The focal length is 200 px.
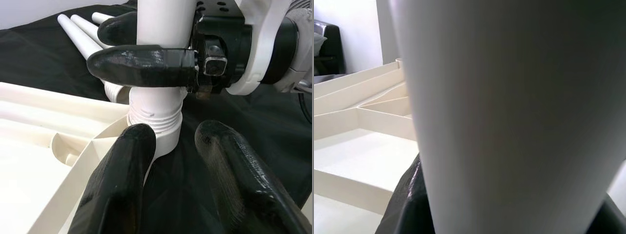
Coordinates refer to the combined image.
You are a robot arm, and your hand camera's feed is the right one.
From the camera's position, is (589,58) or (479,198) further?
(479,198)

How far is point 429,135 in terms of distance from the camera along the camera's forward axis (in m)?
0.073

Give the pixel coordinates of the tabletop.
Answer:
(357, 147)

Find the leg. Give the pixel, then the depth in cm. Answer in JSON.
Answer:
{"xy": [509, 117], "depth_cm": 6.1}

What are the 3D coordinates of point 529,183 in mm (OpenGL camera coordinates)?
(21, -25, -70)

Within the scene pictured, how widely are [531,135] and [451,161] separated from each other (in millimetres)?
30

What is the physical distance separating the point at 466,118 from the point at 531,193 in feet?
0.123

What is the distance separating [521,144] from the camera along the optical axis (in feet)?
0.210

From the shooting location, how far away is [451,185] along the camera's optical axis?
2.96 inches

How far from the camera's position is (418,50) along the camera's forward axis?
0.207 ft

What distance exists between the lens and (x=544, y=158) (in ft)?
0.215

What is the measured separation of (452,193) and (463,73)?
0.047m

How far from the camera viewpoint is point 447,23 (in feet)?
0.180

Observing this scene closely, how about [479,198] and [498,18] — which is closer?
[498,18]

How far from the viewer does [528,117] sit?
0.060m

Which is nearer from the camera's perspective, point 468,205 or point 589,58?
point 589,58

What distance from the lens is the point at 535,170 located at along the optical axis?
6.8 centimetres

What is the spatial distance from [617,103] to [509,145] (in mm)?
36

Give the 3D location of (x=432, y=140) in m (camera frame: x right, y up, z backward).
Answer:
(-0.014, -0.010, -0.073)
